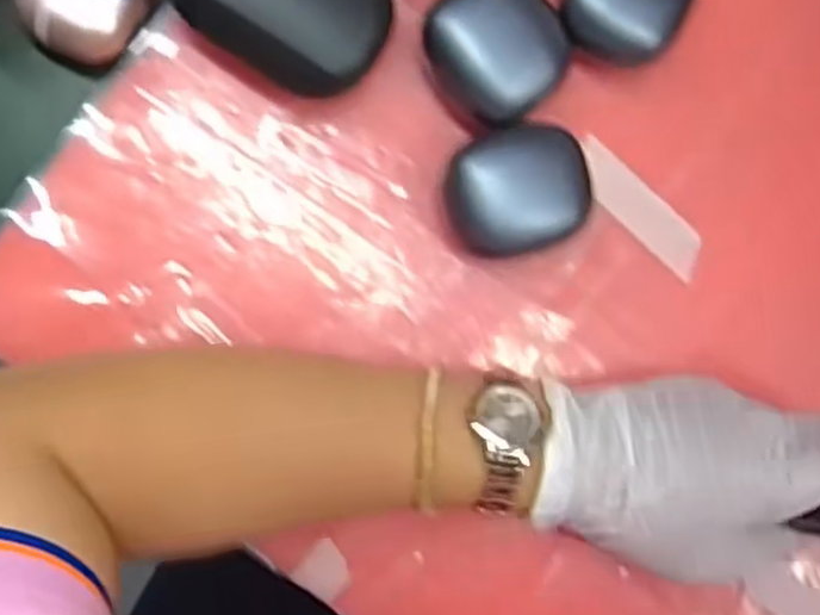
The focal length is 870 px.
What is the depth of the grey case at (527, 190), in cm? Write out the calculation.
Edge pixels: (443, 191), (592, 191)
Actual size ≈ 6.1 cm
Size in the image = 592 - 443 = 149 px
Distance from the camera = focal length × actual size / size in the image = 870 × 6.1 / 149 = 35.6 cm
